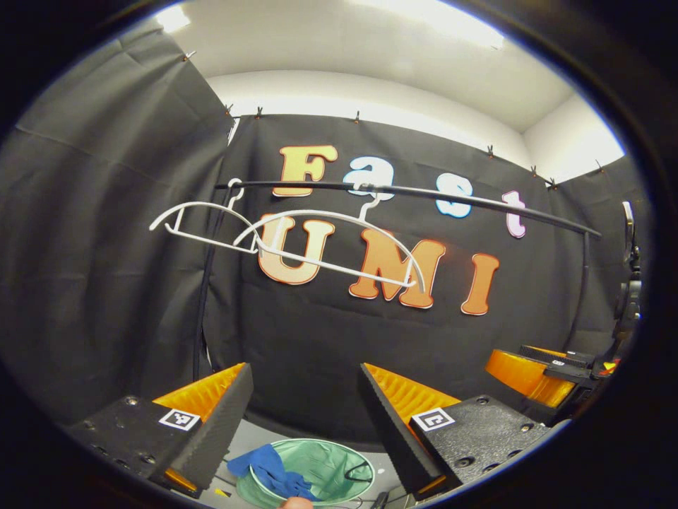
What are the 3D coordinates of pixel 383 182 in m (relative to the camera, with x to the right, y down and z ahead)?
(0.203, -0.353, 0.932)

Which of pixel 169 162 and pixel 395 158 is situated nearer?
pixel 169 162

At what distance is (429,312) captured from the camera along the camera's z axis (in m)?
0.850

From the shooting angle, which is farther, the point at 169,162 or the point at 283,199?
the point at 283,199

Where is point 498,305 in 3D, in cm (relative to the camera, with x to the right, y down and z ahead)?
(75.6, 25.6, 83.4)

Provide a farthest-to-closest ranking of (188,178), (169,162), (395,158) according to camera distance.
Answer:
1. (395,158)
2. (188,178)
3. (169,162)

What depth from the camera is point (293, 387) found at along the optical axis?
83.3 cm

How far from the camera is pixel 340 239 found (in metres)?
0.927

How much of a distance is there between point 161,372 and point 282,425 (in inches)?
25.80

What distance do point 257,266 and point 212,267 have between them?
22.5 centimetres

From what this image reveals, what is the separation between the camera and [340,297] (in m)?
0.889

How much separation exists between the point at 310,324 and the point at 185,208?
2.532ft

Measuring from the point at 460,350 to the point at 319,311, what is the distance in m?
0.669

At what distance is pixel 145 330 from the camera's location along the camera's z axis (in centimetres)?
54.9

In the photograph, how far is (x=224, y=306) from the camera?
93.4cm

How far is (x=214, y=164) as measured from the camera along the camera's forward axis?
0.930 metres

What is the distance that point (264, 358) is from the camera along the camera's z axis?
2.853 feet

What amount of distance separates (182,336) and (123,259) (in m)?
0.493

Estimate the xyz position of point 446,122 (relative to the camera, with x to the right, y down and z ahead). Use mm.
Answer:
(711, -924, 1068)

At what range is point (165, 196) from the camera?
2.090 feet

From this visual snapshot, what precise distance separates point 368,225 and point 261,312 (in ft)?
2.360

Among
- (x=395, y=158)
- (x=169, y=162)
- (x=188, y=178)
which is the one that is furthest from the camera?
(x=395, y=158)
